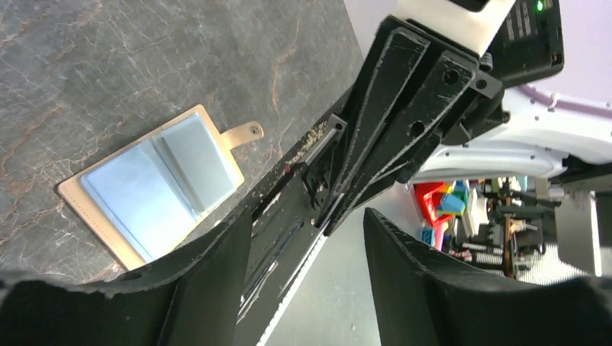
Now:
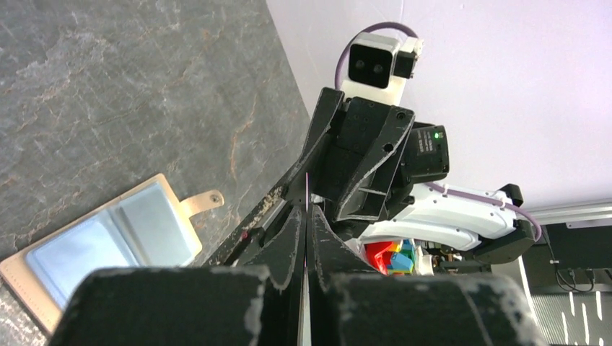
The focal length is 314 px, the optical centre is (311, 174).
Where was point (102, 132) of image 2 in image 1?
[139, 61]
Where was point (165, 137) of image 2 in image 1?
[203, 66]
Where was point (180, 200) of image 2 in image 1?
[220, 131]
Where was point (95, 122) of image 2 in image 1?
[131, 50]
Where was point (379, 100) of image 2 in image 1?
moved
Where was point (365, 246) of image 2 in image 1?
[414, 186]
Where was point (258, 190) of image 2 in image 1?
[301, 124]
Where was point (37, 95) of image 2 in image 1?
[71, 21]
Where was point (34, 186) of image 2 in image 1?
[80, 114]
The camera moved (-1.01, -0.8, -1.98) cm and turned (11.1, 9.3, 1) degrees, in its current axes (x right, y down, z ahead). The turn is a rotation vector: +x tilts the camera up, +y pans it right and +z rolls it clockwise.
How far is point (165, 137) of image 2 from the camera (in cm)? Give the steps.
Same point in image 1: (203, 66)
Lens distortion: small
Without the rotation = (203, 66) rotated by (-11.1, -9.3, -1) degrees = (147, 128)
Disparity in x = 147 - 165 = -18 px
Pixels from centre = 147 - 311 = -164 px
Depth = (focal length * move right - pixels from centre * move ahead) / disparity = (314 * (-1.01) - (-164) * (-1.98)) / (-18) = (-317.14 - 324.72) / (-18) = -641.86 / (-18) = 35.7 cm
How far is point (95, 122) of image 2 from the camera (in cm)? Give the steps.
Same point in image 1: (131, 50)
Lens distortion: small
Without the rotation = (131, 50) rotated by (-11.1, -9.3, -1) degrees = (67, 110)
Disparity in x = 67 - 95 = -28 px
Pixels from centre = 67 - 311 = -244 px
Depth = (focal length * move right - pixels from centre * move ahead) / disparity = (314 * (-1.01) - (-244) * (-1.98)) / (-28) = (-317.14 - 483.12) / (-28) = -800.26 / (-28) = 28.6 cm
